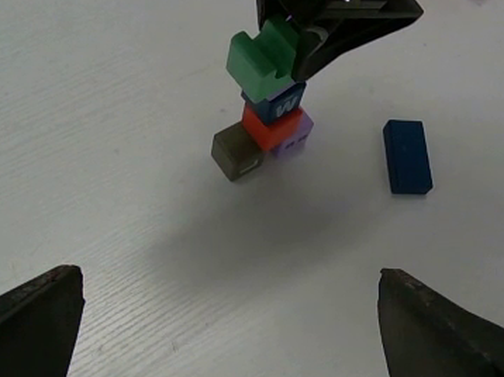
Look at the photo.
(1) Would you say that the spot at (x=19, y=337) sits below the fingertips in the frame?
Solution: yes
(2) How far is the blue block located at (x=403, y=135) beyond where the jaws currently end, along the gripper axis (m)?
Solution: 0.250 m
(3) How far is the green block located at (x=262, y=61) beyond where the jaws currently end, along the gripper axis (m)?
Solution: 0.179 m
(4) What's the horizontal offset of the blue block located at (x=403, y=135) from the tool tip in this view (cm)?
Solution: right 12.8 cm
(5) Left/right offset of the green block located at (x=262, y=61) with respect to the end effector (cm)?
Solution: right 1.3 cm
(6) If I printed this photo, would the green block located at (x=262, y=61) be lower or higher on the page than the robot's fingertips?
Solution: higher
